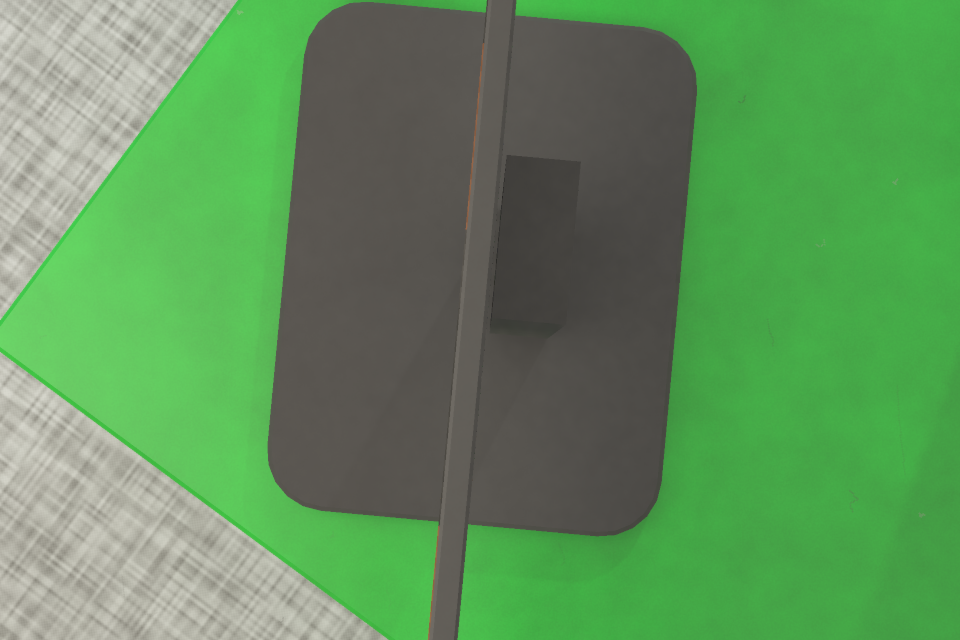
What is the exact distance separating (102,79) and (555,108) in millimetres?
694

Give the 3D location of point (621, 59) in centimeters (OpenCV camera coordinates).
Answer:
(6.1, -11.2, 123.9)

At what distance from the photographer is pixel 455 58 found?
4.064 ft

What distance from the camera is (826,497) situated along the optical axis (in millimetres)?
1244

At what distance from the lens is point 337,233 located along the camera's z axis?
1237 mm

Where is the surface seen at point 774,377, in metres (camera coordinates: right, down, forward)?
(0.127, 0.025, 1.246)

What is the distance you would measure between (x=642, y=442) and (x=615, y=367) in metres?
0.03

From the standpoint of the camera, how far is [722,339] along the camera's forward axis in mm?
1246

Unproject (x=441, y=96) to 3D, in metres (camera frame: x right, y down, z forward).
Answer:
(-0.017, -0.096, 1.238)

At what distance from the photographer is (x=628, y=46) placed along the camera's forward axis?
123.9cm

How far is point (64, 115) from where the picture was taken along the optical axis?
187.1 centimetres

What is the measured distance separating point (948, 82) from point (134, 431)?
38.3cm

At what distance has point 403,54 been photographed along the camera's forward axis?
123.9 cm

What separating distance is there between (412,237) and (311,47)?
0.09 meters

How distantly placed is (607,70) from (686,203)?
67mm

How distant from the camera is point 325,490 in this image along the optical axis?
1234 millimetres

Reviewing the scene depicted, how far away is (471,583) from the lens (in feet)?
4.08

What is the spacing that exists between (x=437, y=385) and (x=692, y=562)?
0.13 meters
